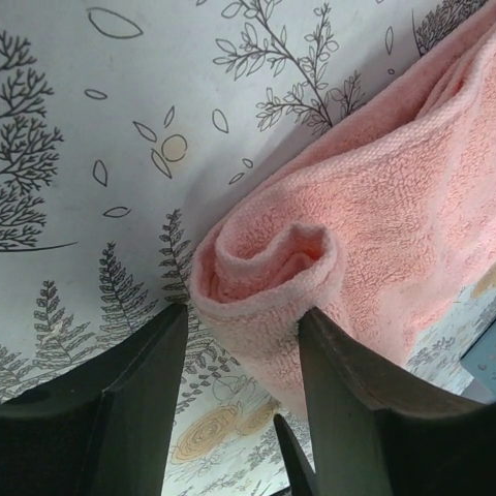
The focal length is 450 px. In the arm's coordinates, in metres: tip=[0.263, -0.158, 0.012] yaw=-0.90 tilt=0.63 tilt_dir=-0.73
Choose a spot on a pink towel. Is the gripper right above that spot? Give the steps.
Pink towel: pixel (383, 219)
Going straight down, the gripper lands at: (240, 310)
Gap right in the picture ~ 0.060 m
Gap up in the picture ~ 0.013 m
Picture right, in the arm's axes = (cos(yaw), sin(yaw)) = (cos(-0.90), sin(-0.90)) = (0.622, -0.783)
Picture up, in the arm's axes = (-sin(yaw), cos(yaw)) = (0.783, 0.622)
Move = gap right * picture right + gap up * picture up = 0.060 * (0.622, -0.783) + 0.013 * (0.783, 0.622) = (0.047, -0.039) m
Target = tip + move = (0.263, -0.158) + (0.047, -0.039) = (0.310, -0.197) m
Length of the move = sqrt(0.047**2 + (-0.039)**2) = 0.061 m
Lined up (within 0.02 m)? 0.061 >= 0.02, so no
